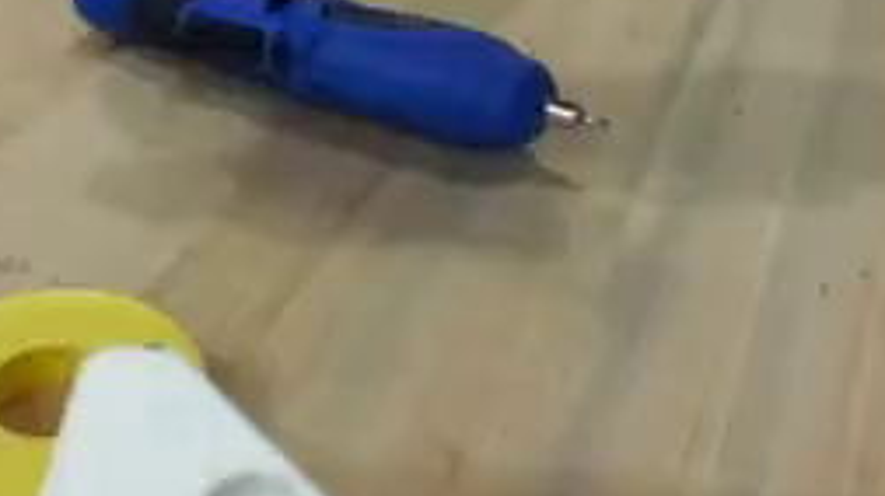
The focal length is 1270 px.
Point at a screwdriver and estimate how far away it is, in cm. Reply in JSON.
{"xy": [379, 64], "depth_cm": 49.0}
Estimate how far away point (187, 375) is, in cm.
14.9
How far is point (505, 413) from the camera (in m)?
0.39
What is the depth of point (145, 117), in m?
0.51
